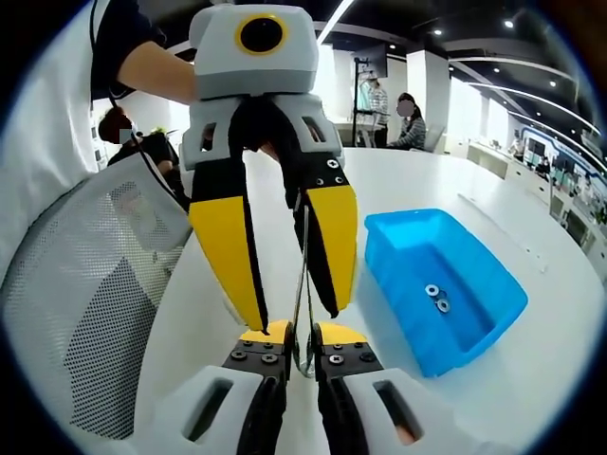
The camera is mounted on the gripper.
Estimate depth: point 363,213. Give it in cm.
The camera is 30.7 centimeters from point 363,213.
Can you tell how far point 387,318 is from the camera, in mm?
Looks like 157 millimeters.
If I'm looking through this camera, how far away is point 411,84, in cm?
About 283.1 centimeters from the camera.
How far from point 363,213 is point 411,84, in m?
Around 4.415 meters, point to point.
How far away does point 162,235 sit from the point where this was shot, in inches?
The depth is 9.5 inches.
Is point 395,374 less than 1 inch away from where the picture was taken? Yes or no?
no
